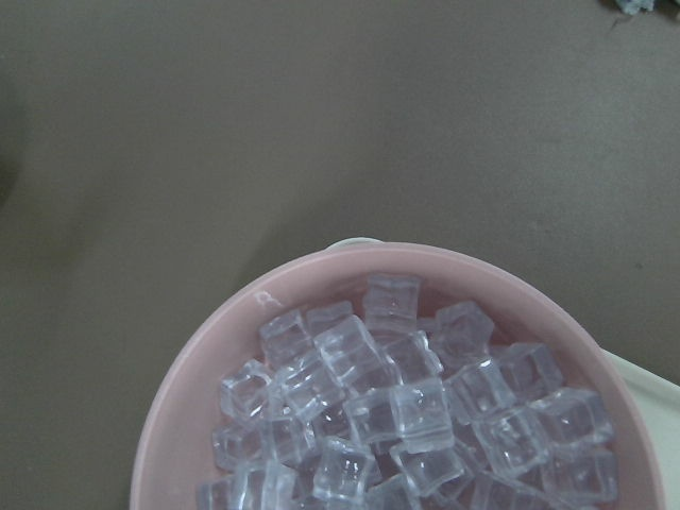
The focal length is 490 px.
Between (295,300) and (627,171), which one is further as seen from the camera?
(627,171)

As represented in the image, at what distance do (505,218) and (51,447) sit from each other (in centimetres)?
31.5

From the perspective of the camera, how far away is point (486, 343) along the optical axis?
231mm

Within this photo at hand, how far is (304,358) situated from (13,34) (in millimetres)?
334

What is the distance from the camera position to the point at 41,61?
35.4cm

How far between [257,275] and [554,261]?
0.181 meters

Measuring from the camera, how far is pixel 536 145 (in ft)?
1.011

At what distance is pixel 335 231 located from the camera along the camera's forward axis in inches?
12.25

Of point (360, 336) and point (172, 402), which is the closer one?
point (172, 402)

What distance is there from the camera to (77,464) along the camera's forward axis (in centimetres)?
30.0

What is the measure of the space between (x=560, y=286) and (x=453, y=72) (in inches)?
6.00

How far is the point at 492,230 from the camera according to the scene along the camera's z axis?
0.302m

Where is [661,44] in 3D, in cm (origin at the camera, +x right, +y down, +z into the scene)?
(20.5, -13.4, 31.2)

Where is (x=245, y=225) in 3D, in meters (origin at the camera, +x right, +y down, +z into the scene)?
(-0.062, -0.018, 0.317)

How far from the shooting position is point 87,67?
34.9cm

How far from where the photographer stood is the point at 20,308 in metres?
0.322

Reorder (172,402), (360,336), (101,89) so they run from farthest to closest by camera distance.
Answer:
1. (101,89)
2. (360,336)
3. (172,402)

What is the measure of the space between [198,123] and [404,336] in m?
0.206

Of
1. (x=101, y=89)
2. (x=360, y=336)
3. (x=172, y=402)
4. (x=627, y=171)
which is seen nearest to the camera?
(x=172, y=402)

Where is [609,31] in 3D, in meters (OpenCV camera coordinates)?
(0.174, -0.144, 0.317)

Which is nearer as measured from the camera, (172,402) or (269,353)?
(172,402)

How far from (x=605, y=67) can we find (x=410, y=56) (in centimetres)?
12.4

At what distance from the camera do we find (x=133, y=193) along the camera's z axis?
0.329 metres
